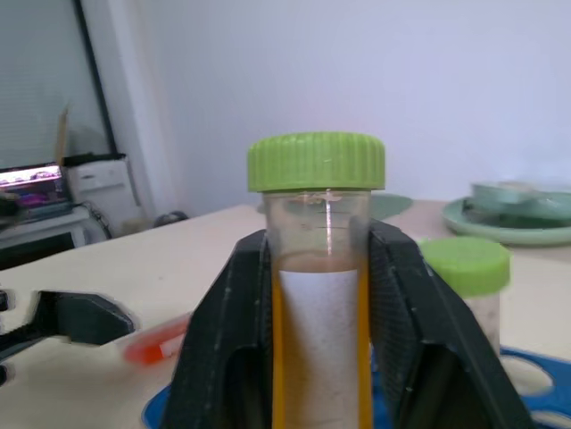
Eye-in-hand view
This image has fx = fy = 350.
### how far away is pixel (373,162) from pixel (481,246)
Options: 9.5 centimeters | 17.6 centimeters
9.5 centimeters

### What depth does the camera see pixel (494,314) at?
Options: 41.0 centimeters | 23.7 centimeters | 13.7 centimeters
13.7 centimeters

### What is the direct line distance between pixel (235,250) and pixel (309,194)?
Options: 9.0 centimeters | 2.3 centimeters | 17.8 centimeters | 4.5 centimeters
2.3 centimeters

